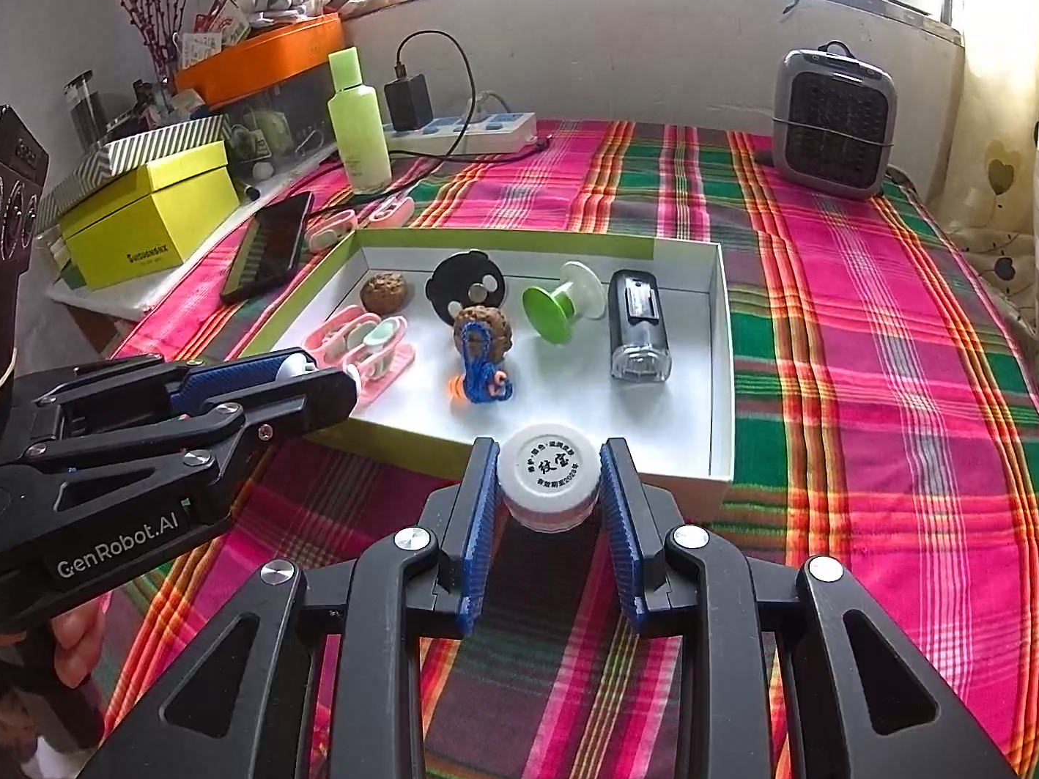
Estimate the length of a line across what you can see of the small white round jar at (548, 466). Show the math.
Actual size ≈ 2.9 cm
Edge pixels: (542, 532), (553, 422)
Size in pixels = √((553 - 542)² + (532 - 422)²) = 111 px
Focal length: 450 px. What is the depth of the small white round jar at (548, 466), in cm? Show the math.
Depth = focal length · actual size / size in pixels = 450 · 2.9 / 111 = 11.8 cm
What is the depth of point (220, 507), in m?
0.075
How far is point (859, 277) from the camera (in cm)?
25.9
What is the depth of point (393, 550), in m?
0.074
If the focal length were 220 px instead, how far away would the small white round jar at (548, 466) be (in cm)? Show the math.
Depth = focal length · actual size / size in pixels = 220 · 2.9 / 111 = 5.7 cm
